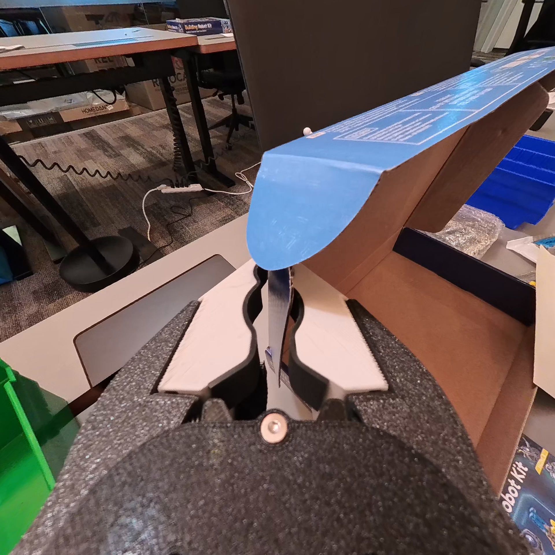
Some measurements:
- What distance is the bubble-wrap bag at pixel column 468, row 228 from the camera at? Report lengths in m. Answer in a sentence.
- Its depth is about 0.426 m.
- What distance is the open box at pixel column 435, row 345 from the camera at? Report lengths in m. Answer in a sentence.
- Its depth is about 0.325 m.
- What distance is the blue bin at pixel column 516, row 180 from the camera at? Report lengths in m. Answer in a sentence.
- Its depth is about 0.423 m.
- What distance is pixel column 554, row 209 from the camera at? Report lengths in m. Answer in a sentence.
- Its depth is about 0.515 m.
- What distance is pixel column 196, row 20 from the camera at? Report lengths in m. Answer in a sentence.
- Its depth is about 1.342 m.
